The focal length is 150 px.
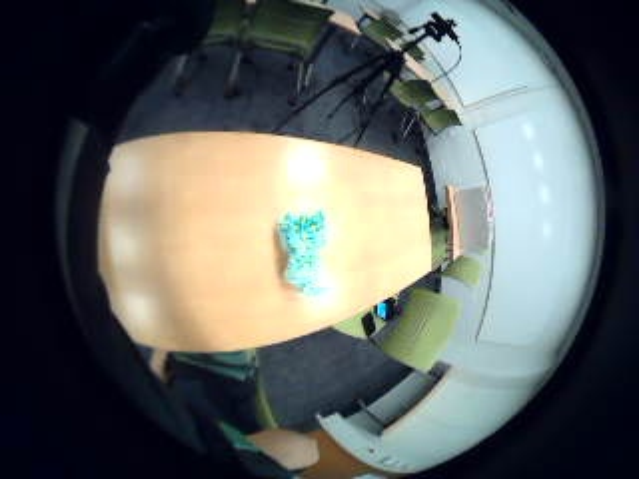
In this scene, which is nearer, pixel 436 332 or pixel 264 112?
pixel 436 332

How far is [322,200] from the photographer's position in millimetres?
330

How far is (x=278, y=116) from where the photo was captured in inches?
38.96

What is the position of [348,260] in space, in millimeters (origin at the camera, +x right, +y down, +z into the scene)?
(59, 74, 366)

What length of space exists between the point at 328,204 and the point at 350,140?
1331 mm

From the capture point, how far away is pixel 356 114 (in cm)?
138.5

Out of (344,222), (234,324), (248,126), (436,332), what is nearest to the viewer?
(234,324)

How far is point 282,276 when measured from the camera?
0.289 meters

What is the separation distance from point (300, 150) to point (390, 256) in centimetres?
38.8

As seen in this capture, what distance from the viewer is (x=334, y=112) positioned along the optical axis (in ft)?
3.587

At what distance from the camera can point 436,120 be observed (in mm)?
1360

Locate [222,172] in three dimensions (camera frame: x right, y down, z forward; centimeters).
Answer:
(-18.7, -10.7, 23.3)

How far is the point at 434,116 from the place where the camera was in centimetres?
133.8

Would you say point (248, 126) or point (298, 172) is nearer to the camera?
point (298, 172)

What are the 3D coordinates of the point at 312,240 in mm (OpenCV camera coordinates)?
(-19, 17, 245)

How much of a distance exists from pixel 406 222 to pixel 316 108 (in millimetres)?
1351

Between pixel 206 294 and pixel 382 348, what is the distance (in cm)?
98.1

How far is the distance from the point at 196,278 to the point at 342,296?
1.054 feet

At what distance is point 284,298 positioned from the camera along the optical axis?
11.45 inches

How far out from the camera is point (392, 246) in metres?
0.447

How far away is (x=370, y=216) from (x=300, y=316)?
0.306m

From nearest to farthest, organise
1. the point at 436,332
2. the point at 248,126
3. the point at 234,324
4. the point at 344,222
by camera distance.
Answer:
the point at 234,324 < the point at 344,222 < the point at 436,332 < the point at 248,126

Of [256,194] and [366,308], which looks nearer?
[256,194]
